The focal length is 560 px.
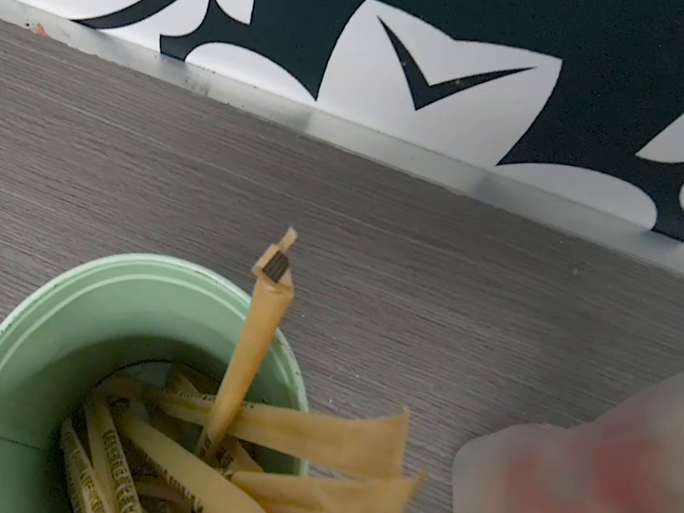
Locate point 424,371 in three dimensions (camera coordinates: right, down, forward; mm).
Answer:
(42, 63, 352)

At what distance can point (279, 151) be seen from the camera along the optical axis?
38.2 cm

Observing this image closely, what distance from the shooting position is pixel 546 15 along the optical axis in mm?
338

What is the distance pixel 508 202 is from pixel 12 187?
1.066ft

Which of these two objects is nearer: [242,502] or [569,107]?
[242,502]

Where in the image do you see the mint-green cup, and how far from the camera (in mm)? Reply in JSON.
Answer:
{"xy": [8, 408], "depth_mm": 161}

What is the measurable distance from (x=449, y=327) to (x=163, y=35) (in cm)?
26.4

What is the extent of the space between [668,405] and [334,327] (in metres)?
0.175

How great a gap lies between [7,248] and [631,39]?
0.349 meters

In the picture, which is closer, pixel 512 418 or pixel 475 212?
pixel 512 418

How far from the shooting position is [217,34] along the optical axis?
1.263 feet

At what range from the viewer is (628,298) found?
0.401 meters

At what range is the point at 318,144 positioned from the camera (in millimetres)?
391

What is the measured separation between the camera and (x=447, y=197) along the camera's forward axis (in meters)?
0.400

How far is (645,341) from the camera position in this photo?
39.3 centimetres

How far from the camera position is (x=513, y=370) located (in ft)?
1.202

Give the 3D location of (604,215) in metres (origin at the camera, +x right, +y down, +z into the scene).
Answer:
(0.155, -0.021, 0.435)

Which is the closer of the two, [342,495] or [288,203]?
[342,495]
